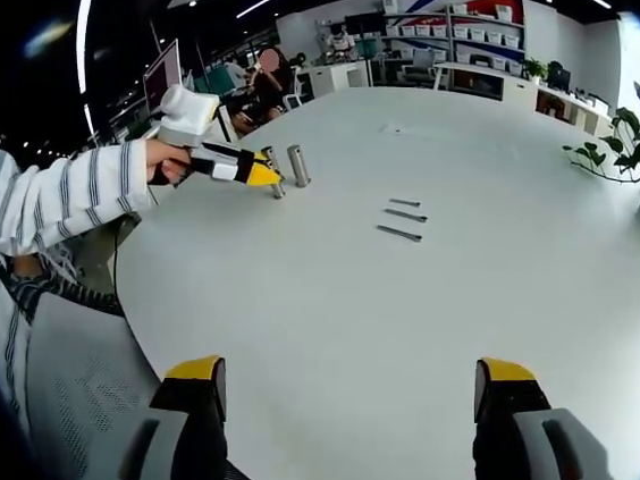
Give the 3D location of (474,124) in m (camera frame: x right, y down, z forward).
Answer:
(0.376, -0.298, 0.456)

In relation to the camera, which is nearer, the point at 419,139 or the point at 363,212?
the point at 363,212

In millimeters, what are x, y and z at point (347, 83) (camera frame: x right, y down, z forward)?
(386, -2496, 3209)

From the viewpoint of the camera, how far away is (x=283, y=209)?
0.340 metres

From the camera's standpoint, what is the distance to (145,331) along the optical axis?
239 millimetres

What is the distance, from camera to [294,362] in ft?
0.593

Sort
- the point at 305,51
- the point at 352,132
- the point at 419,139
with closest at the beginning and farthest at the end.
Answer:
1. the point at 419,139
2. the point at 352,132
3. the point at 305,51

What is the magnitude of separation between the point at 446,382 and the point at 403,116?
60.5cm

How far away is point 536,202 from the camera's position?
9.33 inches

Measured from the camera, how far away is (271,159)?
368 mm

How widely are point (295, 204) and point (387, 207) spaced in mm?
130

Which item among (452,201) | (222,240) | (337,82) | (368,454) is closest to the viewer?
(368,454)

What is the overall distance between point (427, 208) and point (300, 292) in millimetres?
182

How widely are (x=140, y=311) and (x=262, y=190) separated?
0.282 m

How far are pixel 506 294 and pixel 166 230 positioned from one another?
53.3 cm

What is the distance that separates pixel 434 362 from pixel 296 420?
11.6 centimetres

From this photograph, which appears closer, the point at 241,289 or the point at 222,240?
the point at 241,289

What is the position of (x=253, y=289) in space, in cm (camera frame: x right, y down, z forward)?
(-7.2, 5.3, 24.7)

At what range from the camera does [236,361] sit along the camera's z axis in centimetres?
19.1

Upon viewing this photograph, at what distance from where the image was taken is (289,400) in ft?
0.518

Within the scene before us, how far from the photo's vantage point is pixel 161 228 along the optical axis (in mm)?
418

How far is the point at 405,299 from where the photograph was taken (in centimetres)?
19.8

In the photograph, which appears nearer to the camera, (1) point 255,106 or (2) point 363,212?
(2) point 363,212
